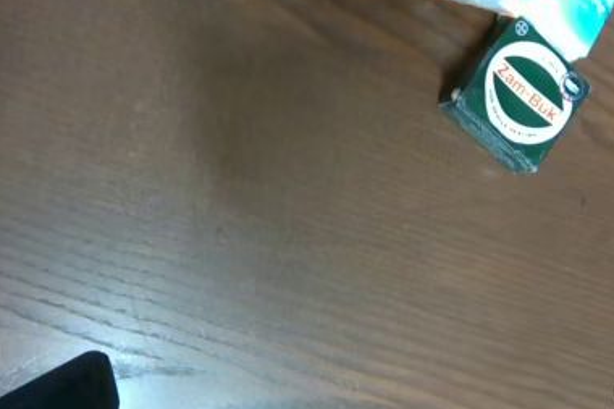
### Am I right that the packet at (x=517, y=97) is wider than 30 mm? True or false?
true

